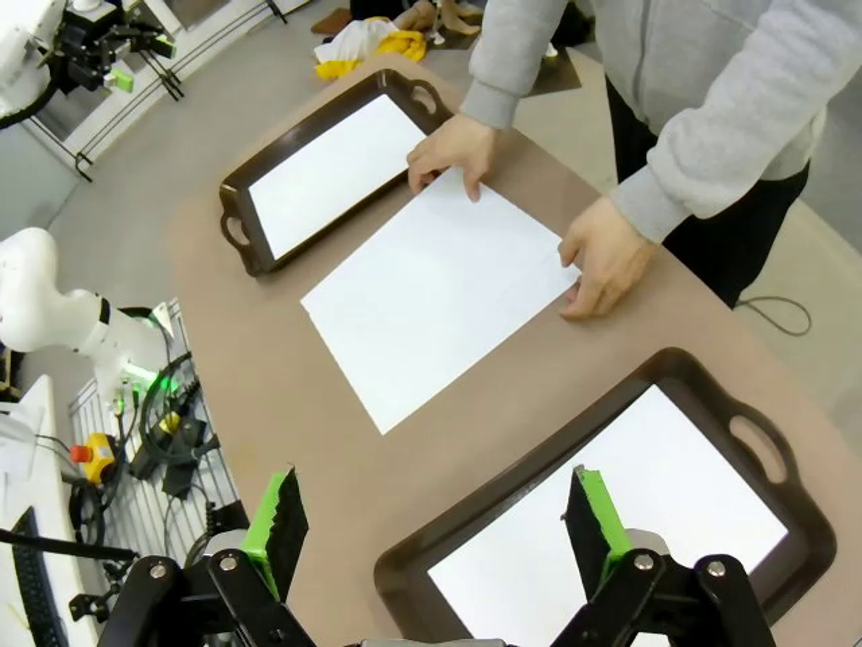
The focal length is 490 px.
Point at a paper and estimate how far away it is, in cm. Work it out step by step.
Location: (455, 272)
Edge pixels: (339, 365), (527, 214)
Size in the image = sqrt((527 - 339)^2 + (365 - 214)^2) = 241 px
Physical size ≈ 30.4 cm
Distance from the camera = focal length * physical size / size in the image = 490 * 30.4 / 241 = 61.8 cm
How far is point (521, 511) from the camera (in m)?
0.452
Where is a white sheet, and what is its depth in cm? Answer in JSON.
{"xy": [509, 582], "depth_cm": 42.6}
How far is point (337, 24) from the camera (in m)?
2.758
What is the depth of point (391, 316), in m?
0.600
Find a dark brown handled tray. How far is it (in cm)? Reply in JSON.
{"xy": [798, 562], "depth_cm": 33.5}
